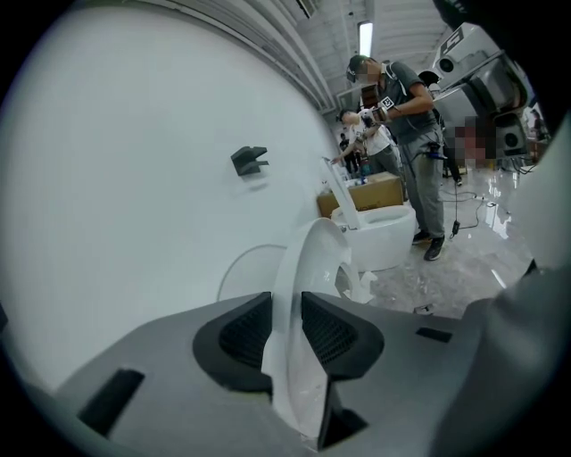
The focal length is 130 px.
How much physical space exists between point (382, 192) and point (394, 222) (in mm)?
397

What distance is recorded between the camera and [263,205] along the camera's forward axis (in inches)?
27.24

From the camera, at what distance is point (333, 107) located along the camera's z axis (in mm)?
2926

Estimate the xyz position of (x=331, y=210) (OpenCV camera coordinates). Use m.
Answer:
(0.461, -0.171, 1.309)

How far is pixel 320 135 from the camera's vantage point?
234.4 centimetres

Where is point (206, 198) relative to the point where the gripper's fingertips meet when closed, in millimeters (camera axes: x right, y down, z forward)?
(-293, -157, 331)

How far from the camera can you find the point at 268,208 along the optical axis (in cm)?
72.2

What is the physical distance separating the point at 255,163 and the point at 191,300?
0.579m

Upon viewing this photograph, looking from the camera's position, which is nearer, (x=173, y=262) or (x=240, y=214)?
(x=173, y=262)

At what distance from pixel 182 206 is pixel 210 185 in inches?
5.40

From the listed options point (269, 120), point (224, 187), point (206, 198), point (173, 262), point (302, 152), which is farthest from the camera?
point (302, 152)

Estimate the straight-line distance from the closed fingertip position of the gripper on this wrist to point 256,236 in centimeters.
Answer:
52.7

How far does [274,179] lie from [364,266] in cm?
96.4

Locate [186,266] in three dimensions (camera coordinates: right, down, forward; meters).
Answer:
(-0.303, 0.121, 0.352)

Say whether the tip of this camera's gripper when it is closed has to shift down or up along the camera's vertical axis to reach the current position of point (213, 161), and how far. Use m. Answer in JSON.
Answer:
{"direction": "up", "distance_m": 0.321}

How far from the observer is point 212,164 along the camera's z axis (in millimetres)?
472

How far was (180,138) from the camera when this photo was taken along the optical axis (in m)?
0.361

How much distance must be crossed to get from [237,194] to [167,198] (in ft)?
0.931

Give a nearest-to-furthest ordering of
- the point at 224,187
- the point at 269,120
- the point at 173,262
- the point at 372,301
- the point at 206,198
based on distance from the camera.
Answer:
the point at 173,262
the point at 206,198
the point at 224,187
the point at 372,301
the point at 269,120

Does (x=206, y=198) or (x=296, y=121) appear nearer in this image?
(x=206, y=198)

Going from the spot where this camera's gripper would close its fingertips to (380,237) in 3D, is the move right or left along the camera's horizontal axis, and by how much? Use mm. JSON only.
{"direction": "right", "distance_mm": 679}

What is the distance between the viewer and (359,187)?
112.7 centimetres

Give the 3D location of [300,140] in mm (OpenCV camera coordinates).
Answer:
(160, -945, 1316)

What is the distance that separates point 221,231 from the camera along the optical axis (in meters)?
0.476

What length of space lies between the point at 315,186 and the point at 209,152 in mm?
1152

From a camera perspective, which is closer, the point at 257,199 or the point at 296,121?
the point at 257,199

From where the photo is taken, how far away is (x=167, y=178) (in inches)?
12.92
